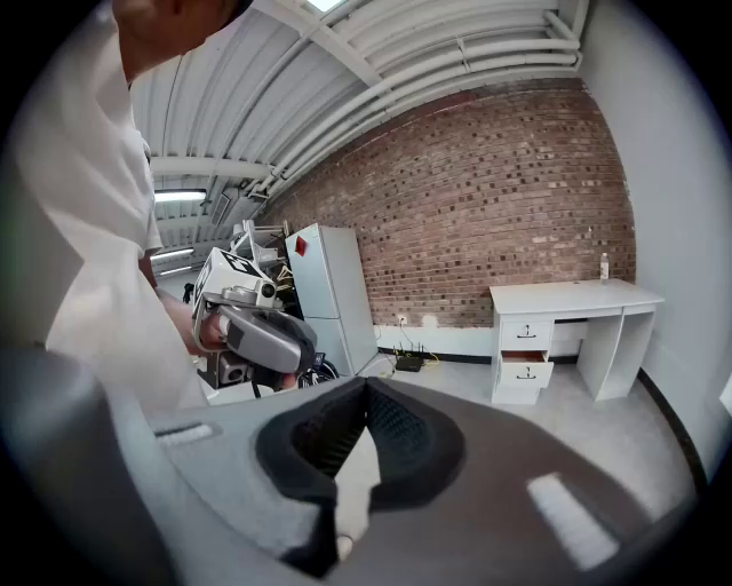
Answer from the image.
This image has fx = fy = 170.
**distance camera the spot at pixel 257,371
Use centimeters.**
15.3

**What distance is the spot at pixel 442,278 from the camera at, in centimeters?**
153.8

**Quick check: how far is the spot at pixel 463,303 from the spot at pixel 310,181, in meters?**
2.444

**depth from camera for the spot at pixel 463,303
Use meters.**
1.476

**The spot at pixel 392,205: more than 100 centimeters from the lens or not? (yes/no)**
yes

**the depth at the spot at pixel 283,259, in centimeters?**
242.8

